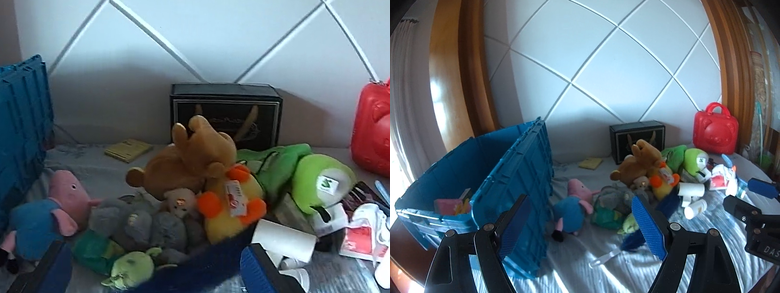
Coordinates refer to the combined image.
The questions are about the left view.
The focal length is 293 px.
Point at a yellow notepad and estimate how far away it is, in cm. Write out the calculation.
Pixel: (129, 150)
Opposite edges: (111, 156), (148, 143)
Size in pixels = √((148 - 111)² + (156 - 143)²) = 39 px
True size ≈ 11.8 cm
Distance = focal length · true size / size in pixels = 293 · 11.8 / 39 = 88.7 cm
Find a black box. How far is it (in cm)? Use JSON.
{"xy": [226, 109], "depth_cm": 68.4}
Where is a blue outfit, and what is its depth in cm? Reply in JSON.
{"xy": [45, 214], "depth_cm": 47.6}
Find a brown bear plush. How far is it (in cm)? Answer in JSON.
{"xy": [188, 152], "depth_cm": 49.6}
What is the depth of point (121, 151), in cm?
82.7
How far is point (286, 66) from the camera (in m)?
0.726
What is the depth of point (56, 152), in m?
0.860
